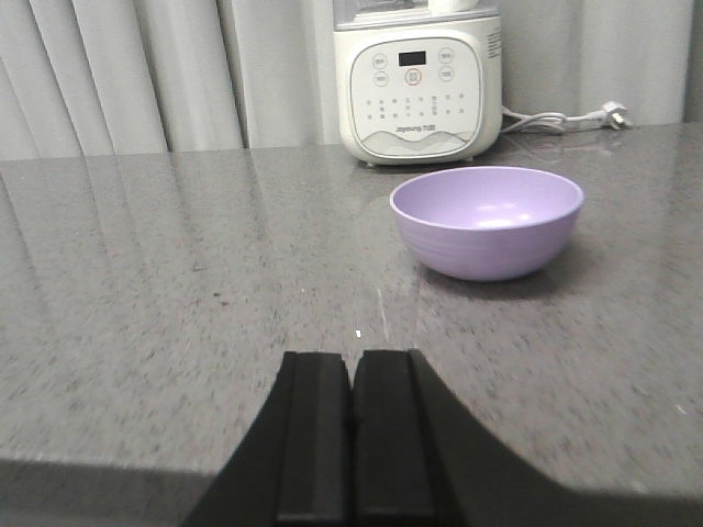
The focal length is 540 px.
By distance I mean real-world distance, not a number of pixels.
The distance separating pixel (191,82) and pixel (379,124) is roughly 14.9 inches.
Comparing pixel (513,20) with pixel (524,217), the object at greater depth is pixel (513,20).
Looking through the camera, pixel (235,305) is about 15.7 inches away.
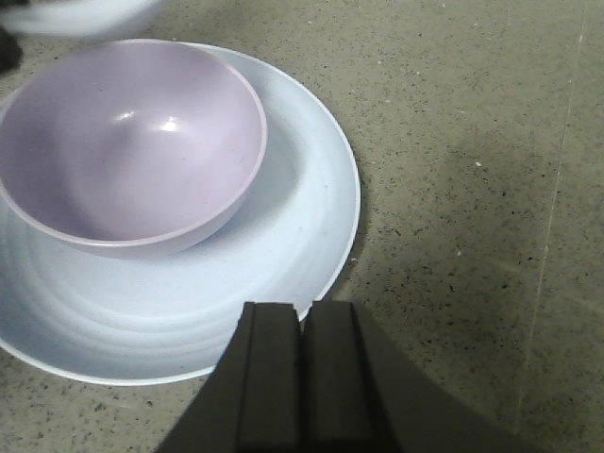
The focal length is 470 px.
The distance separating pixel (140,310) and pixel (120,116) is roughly 4.7 inches.
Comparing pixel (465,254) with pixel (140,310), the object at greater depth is pixel (465,254).
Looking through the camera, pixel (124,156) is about 11.2 inches away.
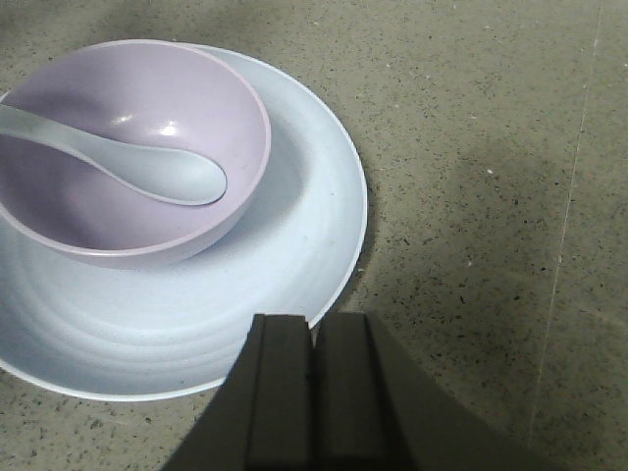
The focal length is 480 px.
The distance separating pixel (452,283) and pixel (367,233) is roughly 2.2 inches.
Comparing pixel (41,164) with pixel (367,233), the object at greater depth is pixel (367,233).
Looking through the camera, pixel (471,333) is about 10.6 inches away.
